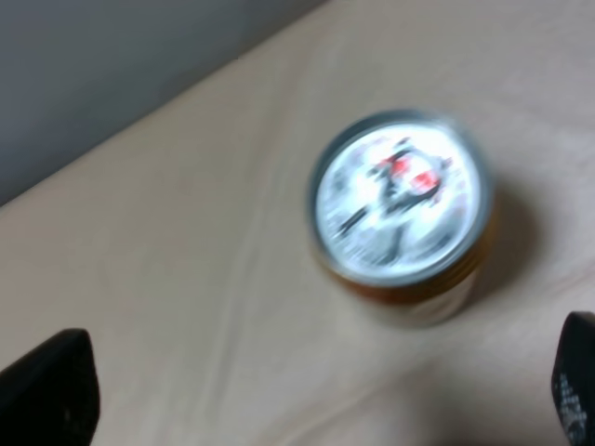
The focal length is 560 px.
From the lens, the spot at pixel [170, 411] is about 27 centimeters away.
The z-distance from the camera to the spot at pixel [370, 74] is 31 centimeters.
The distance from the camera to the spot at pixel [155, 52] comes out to 33 centimeters.
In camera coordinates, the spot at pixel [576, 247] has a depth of 26 centimeters.
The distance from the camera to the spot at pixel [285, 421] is 26 centimeters.
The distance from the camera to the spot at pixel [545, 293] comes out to 25 centimeters.
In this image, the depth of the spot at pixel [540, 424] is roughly 24 centimeters.
